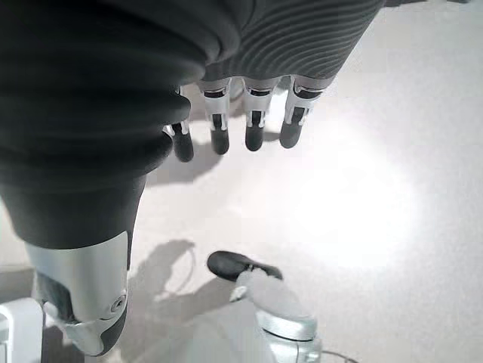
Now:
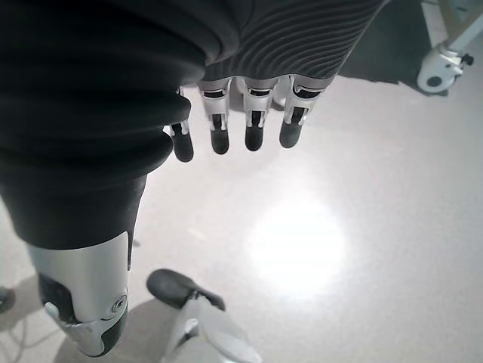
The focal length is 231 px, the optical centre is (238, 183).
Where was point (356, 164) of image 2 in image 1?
[362, 112]
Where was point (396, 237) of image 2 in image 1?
[430, 171]
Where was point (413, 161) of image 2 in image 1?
[423, 85]
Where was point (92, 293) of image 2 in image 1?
on the gripper
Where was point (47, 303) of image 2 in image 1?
on the gripper
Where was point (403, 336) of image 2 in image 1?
[469, 267]
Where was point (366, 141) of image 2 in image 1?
[365, 84]
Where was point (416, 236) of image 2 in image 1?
[450, 162]
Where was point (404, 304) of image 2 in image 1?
[460, 235]
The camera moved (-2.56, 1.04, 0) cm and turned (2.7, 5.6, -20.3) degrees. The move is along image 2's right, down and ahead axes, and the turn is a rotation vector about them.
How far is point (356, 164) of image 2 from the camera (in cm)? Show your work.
In image 1: (362, 112)
Lens distortion: small
Corrected for the turn = (362, 112) rotated by (-2.7, -5.6, 20.3) degrees = (348, 167)
Parallax in x = 348 - 356 = -8 px, too small to triangulate
Depth: about 72.9 cm
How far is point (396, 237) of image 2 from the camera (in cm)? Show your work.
In image 1: (430, 171)
Lens distortion: small
Corrected for the turn = (430, 171) rotated by (-2.7, -5.6, 20.3) degrees = (387, 241)
Parallax in x = 387 - 396 = -9 px, too small to triangulate
Depth: about 65.8 cm
